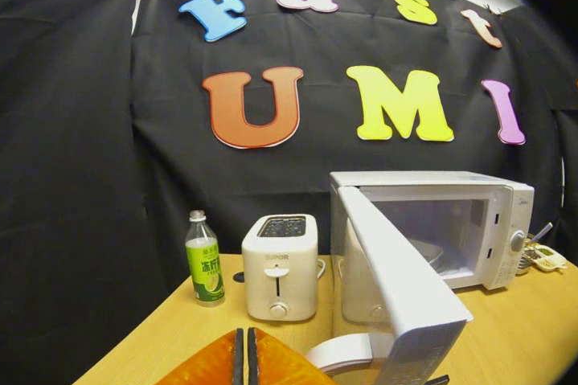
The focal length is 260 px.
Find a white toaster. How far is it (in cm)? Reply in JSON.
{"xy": [280, 243], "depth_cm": 36.8}
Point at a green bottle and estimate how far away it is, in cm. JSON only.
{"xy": [202, 240], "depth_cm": 41.7}
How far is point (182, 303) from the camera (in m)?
0.453
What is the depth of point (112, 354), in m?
0.292
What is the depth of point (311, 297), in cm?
37.3
